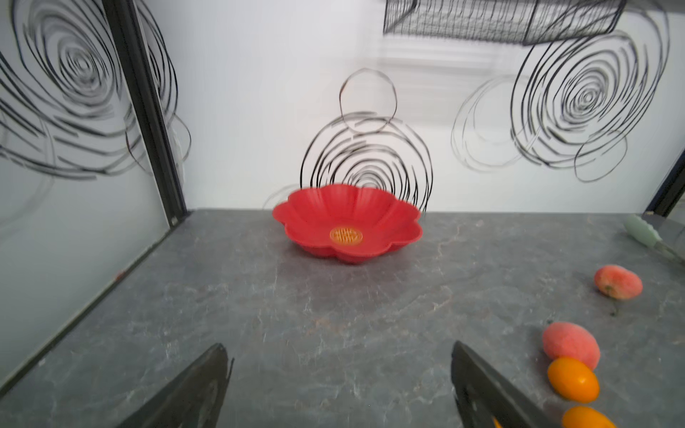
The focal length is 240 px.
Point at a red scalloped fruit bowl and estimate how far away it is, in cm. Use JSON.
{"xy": [346, 222], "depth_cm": 48.4}
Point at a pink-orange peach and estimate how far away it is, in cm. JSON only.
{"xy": [569, 341], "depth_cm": 23.3}
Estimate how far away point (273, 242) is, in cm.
41.3
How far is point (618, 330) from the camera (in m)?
0.288
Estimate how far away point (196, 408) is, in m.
0.075
